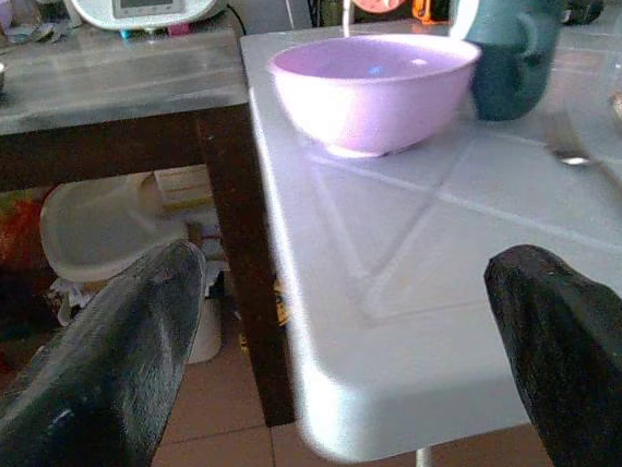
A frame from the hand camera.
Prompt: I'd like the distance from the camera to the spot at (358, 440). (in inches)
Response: Maybe 6 in.

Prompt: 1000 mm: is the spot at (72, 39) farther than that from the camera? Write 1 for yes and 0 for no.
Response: 0

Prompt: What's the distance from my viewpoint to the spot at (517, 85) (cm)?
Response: That's 32 cm.

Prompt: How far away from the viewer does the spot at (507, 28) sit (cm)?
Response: Around 30 cm.

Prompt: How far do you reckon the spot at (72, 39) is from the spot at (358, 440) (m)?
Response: Roughly 0.88 m.

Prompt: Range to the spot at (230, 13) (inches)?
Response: That's 36 in.

